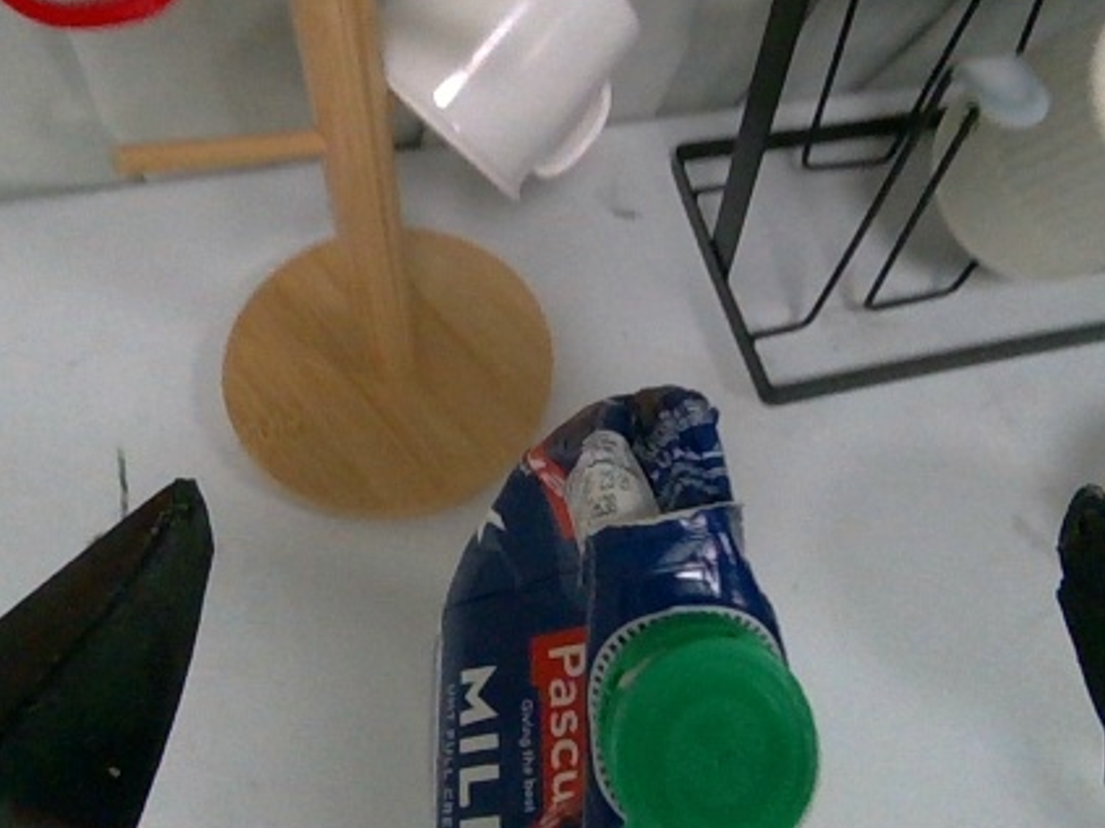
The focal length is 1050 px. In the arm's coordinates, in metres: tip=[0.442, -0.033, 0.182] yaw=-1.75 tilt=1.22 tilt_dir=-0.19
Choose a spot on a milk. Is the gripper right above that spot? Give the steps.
Milk: at (599, 680)
Going straight down, the gripper lands at: (542, 802)
Error right in the image ≈ 0.005 m
Error up in the image ≈ 0.002 m
Image right, in the arm's axes = (cos(yaw), sin(yaw)) = (cos(-1.75), sin(-1.75)) = (-0.178, -0.984)
Image up, in the arm's axes = (-sin(yaw), cos(yaw)) = (0.984, -0.178)
Move = error right × image right + error up × image up = 0.005 × (-0.178, -0.984) + 0.002 × (0.984, -0.178) = (0.001, -0.005) m
New position = tip + move = (0.442, -0.033) + (0.001, -0.005) = (0.443, -0.038) m
Distance to move = √(0.001² + (-0.005)²) = 0.005 m
Lined up (within 0.02 m)? 0.005 < 0.02, so yes
